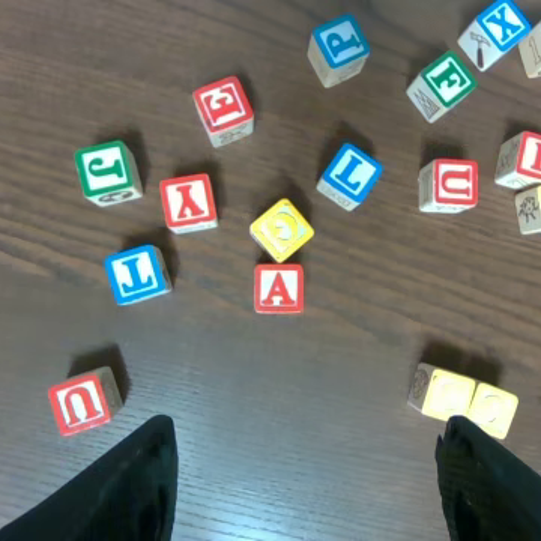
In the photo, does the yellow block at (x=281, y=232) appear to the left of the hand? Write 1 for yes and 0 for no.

1

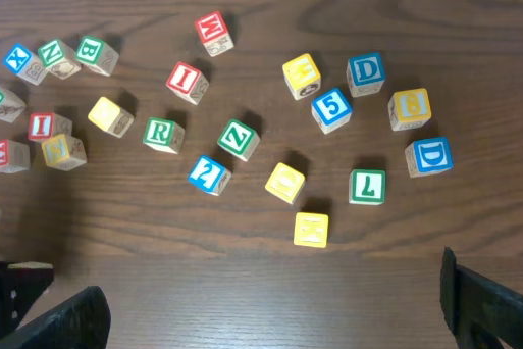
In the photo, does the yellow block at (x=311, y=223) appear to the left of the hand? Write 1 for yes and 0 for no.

0

